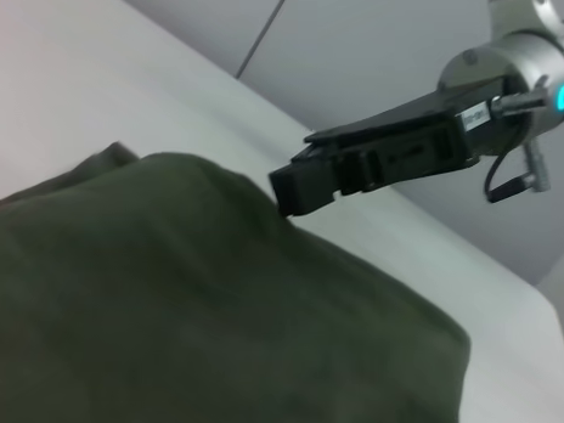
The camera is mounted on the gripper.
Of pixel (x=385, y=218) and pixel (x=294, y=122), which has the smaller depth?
pixel (x=385, y=218)

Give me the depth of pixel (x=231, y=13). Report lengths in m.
0.787

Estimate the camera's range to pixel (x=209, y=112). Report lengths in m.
0.614

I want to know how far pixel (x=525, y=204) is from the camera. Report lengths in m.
0.746

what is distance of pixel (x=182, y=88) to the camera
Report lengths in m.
0.628

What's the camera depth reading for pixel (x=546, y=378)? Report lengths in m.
0.533

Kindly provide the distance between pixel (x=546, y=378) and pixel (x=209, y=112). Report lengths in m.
0.331

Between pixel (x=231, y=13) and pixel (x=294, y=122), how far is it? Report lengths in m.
0.145

